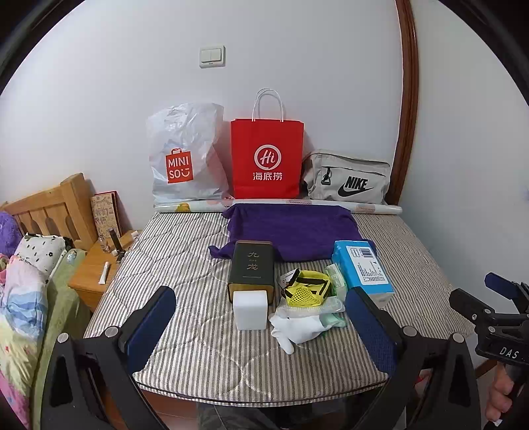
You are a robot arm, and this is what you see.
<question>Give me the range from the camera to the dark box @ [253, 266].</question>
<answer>0.360 m, roughly.</answer>
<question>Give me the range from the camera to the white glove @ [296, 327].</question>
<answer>0.275 m, roughly.</answer>
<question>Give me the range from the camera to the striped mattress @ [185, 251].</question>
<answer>0.480 m, roughly.</answer>
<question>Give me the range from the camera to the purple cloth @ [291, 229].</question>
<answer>0.558 m, roughly.</answer>
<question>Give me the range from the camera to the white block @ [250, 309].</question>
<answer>0.279 m, roughly.</answer>
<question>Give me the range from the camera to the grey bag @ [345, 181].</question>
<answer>0.640 m, roughly.</answer>
